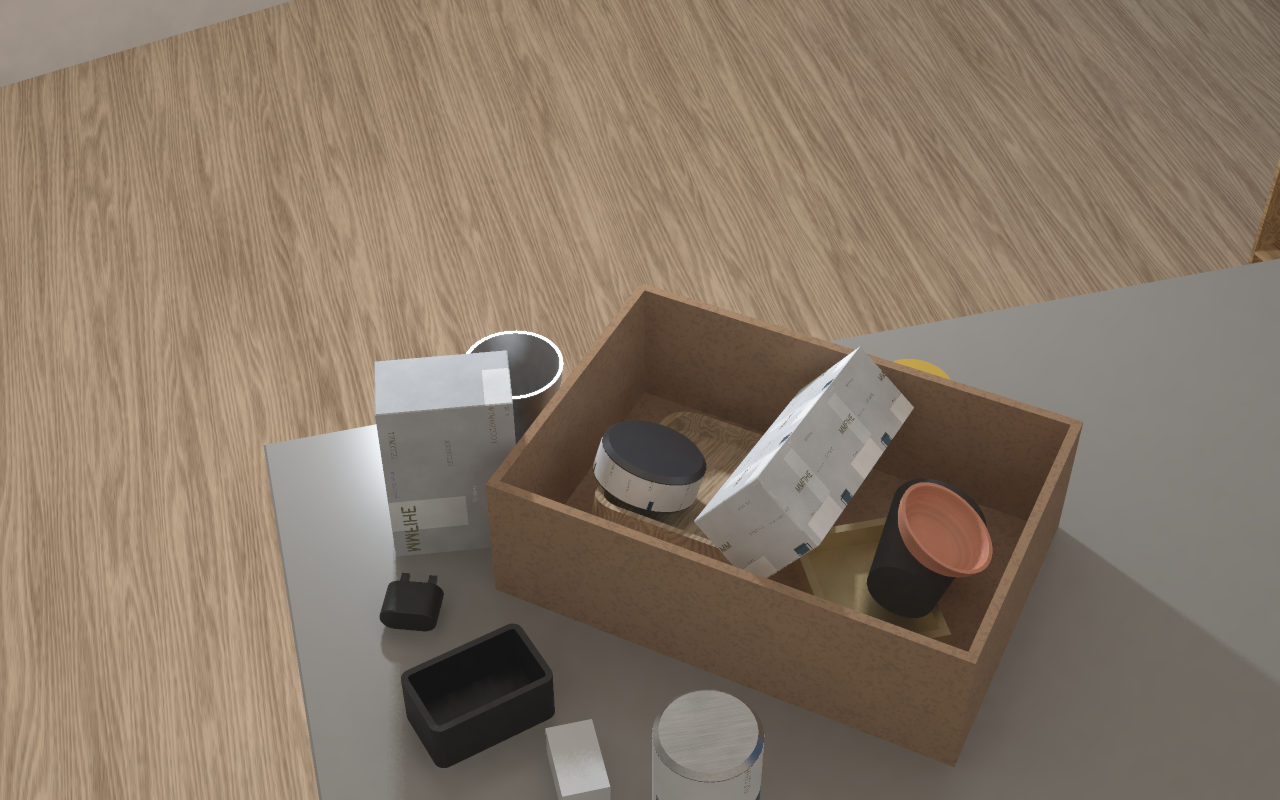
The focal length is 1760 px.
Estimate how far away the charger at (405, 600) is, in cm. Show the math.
Real size ~ 4.5 cm
Edge pixels: (384, 599), (441, 604)
Size in pixels = sqrt((441 - 384)**2 + (604 - 599)**2) = 57 px
Depth = focal length * real size / size in pixels = 1760 * 4.5 / 57 = 138.9 cm
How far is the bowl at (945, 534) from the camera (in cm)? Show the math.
Real size ~ 8.0 cm
Edge pixels: (904, 493), (981, 570)
Size in pixels = sqrt((981 - 904)**2 + (570 - 493)**2) = 109 px
Depth = focal length * real size / size in pixels = 1760 * 8.0 / 109 = 129.2 cm
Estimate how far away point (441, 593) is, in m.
1.371
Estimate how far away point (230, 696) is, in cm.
247.6
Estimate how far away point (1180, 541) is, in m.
1.428
